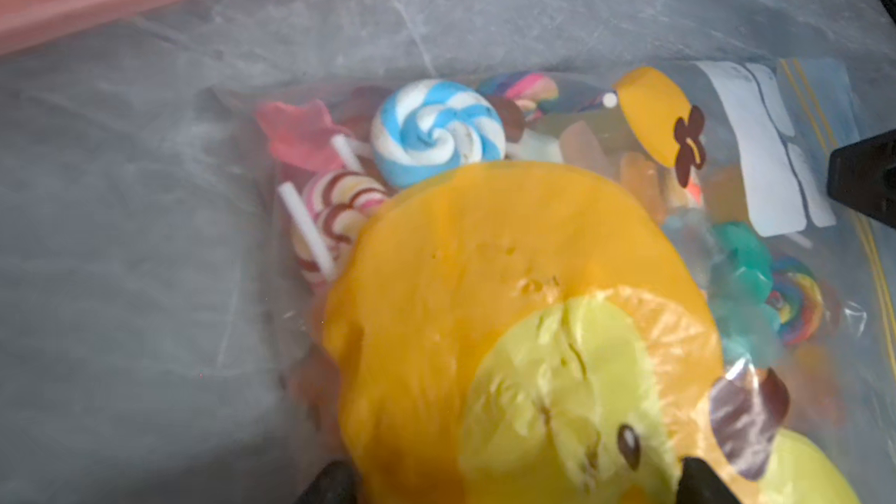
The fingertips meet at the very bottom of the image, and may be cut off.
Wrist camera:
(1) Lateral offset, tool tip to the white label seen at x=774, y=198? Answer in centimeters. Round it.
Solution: 8 cm right.
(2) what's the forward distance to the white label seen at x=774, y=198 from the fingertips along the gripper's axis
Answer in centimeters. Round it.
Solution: Roughly 8 cm.
